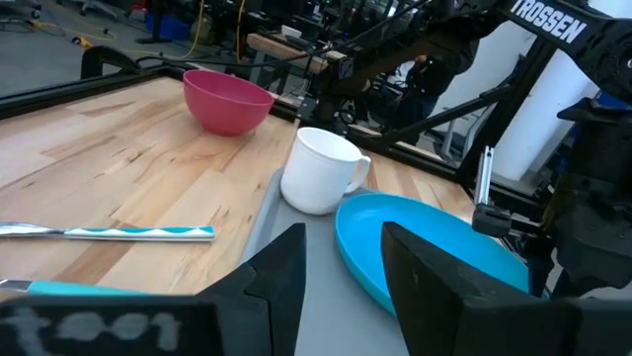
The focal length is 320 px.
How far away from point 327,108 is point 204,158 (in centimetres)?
33.6

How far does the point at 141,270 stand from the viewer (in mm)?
260

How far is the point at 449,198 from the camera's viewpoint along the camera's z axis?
2.148ft

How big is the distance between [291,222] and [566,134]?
4292 millimetres

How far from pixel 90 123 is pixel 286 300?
48.1cm

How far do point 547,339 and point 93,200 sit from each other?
1.200 ft

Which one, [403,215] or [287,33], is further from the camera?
[287,33]

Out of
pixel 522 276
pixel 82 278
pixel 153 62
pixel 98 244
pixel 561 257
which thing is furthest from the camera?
pixel 153 62

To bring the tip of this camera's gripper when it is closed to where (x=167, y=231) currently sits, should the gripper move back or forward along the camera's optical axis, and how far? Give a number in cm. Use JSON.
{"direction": "forward", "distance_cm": 18.4}

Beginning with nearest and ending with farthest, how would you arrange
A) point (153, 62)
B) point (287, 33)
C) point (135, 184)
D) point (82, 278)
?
point (82, 278) < point (135, 184) < point (153, 62) < point (287, 33)

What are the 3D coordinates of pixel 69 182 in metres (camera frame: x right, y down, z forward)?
(-0.250, 0.001, 0.318)

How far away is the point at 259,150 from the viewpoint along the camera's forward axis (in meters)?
0.534

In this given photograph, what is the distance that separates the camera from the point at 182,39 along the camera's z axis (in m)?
4.450

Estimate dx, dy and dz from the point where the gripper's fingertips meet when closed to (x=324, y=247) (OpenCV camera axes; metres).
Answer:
(-0.003, 0.058, 0.261)

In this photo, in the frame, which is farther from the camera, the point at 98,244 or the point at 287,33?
the point at 287,33

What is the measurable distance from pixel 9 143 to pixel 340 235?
14.40 inches

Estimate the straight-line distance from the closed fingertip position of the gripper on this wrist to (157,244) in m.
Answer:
0.241

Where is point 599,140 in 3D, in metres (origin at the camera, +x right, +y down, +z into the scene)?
(0.264, -0.037, 0.296)

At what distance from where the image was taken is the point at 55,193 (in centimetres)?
30.0

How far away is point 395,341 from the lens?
286mm

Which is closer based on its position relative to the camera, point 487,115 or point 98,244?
point 98,244

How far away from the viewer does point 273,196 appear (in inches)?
15.87

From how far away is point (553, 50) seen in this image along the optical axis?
0.611 meters

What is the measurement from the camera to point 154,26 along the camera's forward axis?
170.86 inches

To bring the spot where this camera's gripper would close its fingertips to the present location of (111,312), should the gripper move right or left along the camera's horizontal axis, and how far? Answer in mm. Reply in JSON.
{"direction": "left", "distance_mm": 33}

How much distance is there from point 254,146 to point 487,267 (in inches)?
15.58

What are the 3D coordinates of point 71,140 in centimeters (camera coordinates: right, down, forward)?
(-29.6, -4.8, 38.0)
